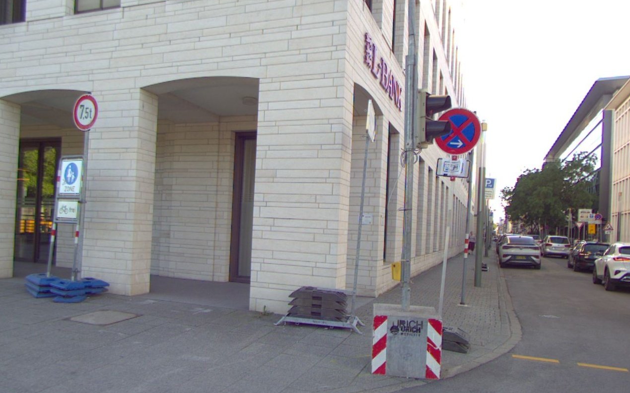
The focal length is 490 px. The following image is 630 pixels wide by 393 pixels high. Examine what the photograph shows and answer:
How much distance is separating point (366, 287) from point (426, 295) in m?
1.43

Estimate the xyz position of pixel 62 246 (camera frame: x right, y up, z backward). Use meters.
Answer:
(-6.75, -1.28, -12.68)

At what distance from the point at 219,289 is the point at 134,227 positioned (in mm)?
2096

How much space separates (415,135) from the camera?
5.49 m

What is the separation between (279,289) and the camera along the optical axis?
24.9 ft

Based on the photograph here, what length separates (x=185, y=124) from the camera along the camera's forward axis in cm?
1168

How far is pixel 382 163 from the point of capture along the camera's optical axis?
1051cm

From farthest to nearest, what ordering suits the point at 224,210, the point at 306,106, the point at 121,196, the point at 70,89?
1. the point at 224,210
2. the point at 70,89
3. the point at 121,196
4. the point at 306,106

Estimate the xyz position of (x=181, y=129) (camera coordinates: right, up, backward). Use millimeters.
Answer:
(-3215, 1562, -11686)

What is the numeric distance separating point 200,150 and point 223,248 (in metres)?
2.29

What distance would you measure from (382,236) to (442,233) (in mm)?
14495

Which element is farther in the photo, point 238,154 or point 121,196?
point 238,154

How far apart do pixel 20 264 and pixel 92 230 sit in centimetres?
512

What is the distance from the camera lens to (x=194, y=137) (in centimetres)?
1158

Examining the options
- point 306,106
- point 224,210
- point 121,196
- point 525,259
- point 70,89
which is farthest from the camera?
point 525,259

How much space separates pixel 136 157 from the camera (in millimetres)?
8771

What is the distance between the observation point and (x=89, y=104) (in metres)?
8.12

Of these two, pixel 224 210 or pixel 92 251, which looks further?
pixel 224 210

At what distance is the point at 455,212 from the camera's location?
113 ft

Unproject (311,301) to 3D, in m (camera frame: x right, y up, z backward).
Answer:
(-0.06, -1.45, -6.94)

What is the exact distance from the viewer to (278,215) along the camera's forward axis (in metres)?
7.69

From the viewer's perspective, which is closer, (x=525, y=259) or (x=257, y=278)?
(x=257, y=278)

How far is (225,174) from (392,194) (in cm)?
402
